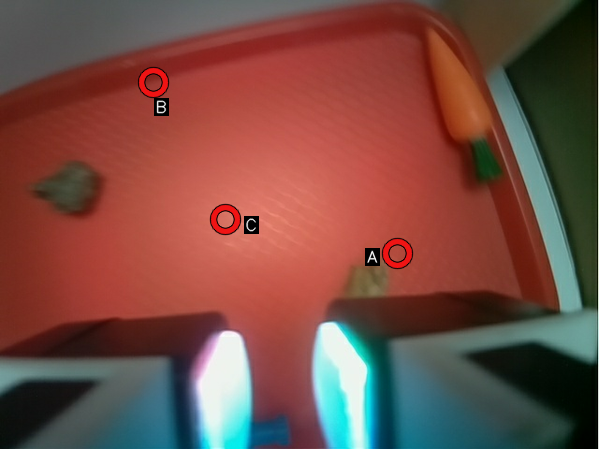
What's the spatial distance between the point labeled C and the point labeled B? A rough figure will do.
116 mm.
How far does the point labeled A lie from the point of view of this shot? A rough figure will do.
216 mm.
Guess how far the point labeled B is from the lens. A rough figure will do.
222 mm.
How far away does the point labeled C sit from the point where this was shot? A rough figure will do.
213 mm.
